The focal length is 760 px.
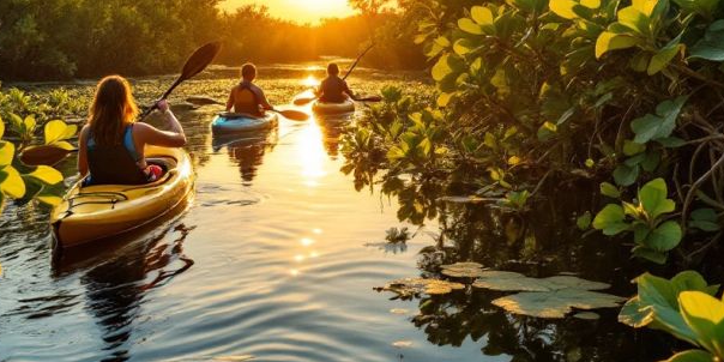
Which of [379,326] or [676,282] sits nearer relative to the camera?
[676,282]

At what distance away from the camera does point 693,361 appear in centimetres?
176

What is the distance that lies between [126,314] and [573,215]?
14.9 ft

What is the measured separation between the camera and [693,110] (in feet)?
15.0

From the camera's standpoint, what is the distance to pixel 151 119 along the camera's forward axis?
18.4 m

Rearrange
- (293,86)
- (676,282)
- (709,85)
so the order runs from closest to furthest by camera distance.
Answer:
(676,282), (709,85), (293,86)

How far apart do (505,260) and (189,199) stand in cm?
442

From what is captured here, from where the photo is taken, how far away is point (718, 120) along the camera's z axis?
5.42 meters

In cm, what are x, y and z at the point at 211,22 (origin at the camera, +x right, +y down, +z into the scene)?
(-1258, -1327, 6268)

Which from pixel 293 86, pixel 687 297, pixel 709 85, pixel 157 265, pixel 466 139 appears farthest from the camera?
pixel 293 86

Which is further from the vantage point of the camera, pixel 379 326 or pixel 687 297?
pixel 379 326

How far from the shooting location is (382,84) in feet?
95.8

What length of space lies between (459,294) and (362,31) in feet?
234

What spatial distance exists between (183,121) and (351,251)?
12888 millimetres

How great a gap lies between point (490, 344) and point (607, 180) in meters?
3.72

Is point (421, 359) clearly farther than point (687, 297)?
Yes

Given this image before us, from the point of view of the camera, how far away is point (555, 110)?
5823 millimetres

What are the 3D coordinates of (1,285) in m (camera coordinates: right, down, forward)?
(-2.68, 0.78, 5.59)

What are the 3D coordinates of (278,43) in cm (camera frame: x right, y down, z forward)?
(-742, -1220, 6700)

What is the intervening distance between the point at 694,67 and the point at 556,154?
2.43 metres

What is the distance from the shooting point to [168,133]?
27.3 feet

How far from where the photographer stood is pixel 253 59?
65406 millimetres

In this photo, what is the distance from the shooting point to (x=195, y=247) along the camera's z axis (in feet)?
22.6
